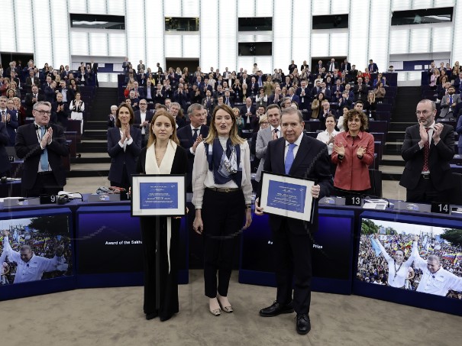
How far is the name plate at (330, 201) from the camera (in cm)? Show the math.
Opposite edges: (319, 200), (345, 202)
True size ≈ 23.0 cm
Size in the image = √((345 - 319)² + (202 - 200)²) = 26 px
Focal length ≈ 400 px
Depth = focal length × true size / size in the image = 400 × 23.0 / 26 = 353.8 cm
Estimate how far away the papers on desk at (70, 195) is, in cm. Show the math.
Opposite edges: (57, 193), (82, 196)
True size ≈ 22.8 cm
Size in the image = √((82 - 57)² + (196 - 193)²) = 25 px
Depth = focal length × true size / size in the image = 400 × 22.8 / 25 = 364.8 cm
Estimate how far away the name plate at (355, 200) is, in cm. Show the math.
Opposite edges: (343, 197), (363, 198)
True size ≈ 17.3 cm
Size in the image = √((363 - 343)² + (198 - 197)²) = 20 px
Depth = focal length × true size / size in the image = 400 × 17.3 / 20 = 346.0 cm
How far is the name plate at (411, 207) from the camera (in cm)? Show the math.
Opposite edges: (393, 205), (430, 209)
True size ≈ 31.0 cm
Size in the image = √((430 - 393)² + (209 - 205)²) = 37 px
Depth = focal length × true size / size in the image = 400 × 31.0 / 37 = 335.1 cm
